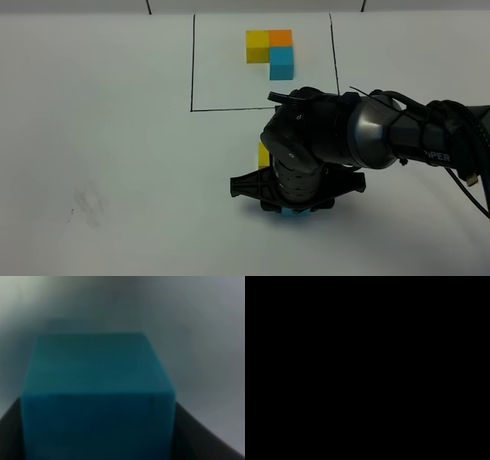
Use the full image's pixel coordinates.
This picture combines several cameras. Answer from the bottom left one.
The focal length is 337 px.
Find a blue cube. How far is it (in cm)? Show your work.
Location: (98, 382)
Edges: (21, 396), (174, 396)
Apparent size = 174 - 21 = 153 px
Real size: about 4.1 cm
Distance = focal length * real size / apparent size = 337 * 4.1 / 153 = 9.0 cm
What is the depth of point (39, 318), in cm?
13.8
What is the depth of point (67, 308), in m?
0.137
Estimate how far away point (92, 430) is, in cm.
9.0
